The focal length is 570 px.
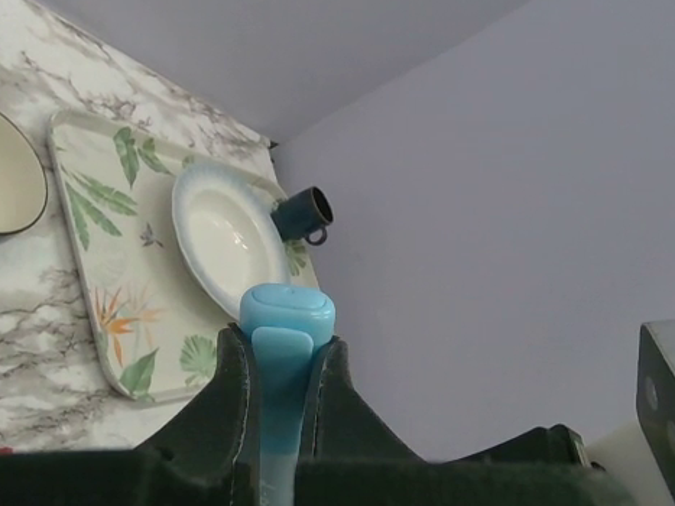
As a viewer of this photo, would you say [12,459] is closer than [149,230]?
Yes

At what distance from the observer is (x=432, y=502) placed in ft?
0.106

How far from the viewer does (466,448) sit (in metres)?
0.796

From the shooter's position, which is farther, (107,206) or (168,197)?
(168,197)

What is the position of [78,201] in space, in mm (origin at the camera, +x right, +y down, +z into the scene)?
(-248, -49, 535)

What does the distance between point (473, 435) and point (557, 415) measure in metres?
0.117

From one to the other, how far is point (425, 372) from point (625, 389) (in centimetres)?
26.5

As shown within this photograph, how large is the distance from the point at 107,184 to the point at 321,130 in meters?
0.498

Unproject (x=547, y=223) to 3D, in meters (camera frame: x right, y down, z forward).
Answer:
(0.294, -0.041, 0.805)

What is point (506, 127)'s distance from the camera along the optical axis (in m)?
0.857

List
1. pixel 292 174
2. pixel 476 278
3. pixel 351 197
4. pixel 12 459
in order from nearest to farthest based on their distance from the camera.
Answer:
pixel 12 459
pixel 476 278
pixel 351 197
pixel 292 174

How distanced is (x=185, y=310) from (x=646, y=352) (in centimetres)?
50.8

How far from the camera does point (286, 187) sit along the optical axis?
1.022m

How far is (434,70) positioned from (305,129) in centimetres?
24.1

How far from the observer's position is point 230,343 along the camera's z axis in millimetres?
131

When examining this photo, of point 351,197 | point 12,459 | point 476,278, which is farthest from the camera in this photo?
point 351,197

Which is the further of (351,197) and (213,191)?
(351,197)

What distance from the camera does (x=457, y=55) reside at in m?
0.917

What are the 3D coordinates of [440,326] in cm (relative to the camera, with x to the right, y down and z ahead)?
(15.3, 10.9, 84.5)

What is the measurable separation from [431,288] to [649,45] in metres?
0.443

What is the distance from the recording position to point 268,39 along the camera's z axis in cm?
78.9

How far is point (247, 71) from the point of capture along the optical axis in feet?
2.750

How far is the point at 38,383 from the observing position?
42.4cm
